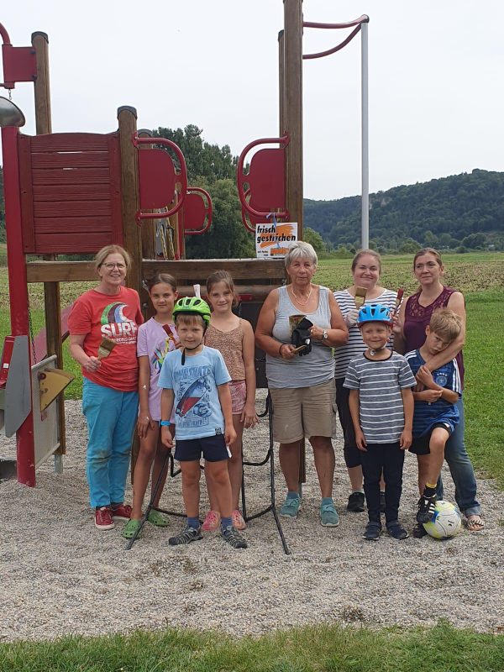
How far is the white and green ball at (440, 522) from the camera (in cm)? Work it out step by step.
Opposite edges: (442, 500), (442, 540)
Real size ≈ 24.7 cm
Size in pixels = 540 - 500 = 40 px
Focal length ≈ 710 px
Depth = focal length × real size / size in pixels = 710 × 24.7 / 40 = 438.4 cm
